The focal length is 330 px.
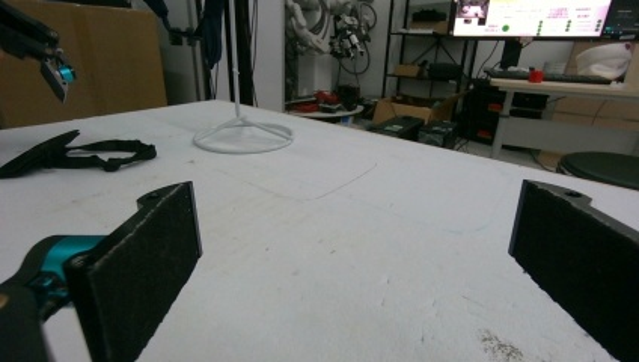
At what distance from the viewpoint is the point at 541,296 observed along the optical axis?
188 mm

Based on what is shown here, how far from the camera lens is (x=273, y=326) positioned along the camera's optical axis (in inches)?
6.46

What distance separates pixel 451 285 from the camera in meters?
0.194

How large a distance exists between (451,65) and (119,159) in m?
2.903

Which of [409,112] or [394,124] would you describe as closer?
[394,124]

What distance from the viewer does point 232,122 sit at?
500 mm

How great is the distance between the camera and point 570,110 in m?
1.944

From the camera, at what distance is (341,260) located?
0.214m

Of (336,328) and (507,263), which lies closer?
(336,328)

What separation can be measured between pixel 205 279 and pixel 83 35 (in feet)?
5.965

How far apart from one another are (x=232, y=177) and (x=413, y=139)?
1.566 metres

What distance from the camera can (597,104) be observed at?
1.846 m

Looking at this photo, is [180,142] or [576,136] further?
[576,136]

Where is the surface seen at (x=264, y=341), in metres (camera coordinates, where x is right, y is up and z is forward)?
(-0.026, -0.077, 0.155)

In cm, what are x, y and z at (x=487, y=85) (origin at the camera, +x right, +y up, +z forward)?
(127.7, 72.3, 247.7)

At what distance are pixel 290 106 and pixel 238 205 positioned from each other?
2.853 meters

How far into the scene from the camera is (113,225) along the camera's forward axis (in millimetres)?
245

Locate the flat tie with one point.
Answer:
(77, 156)
